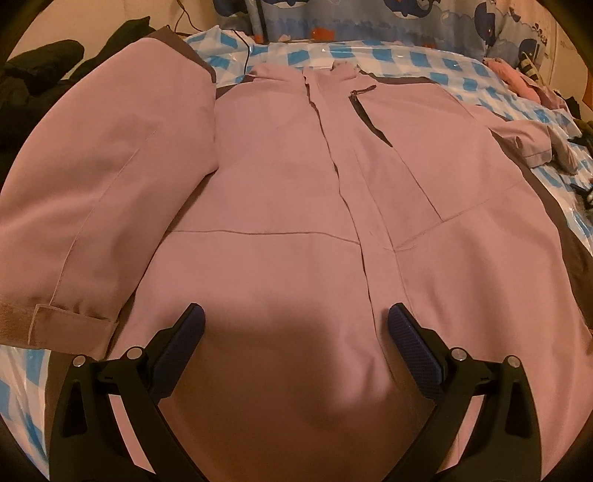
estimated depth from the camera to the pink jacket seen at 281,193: 17.6 centimetres.
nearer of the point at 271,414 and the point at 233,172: The point at 271,414.
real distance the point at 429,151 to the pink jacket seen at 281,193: 15.9 centimetres.
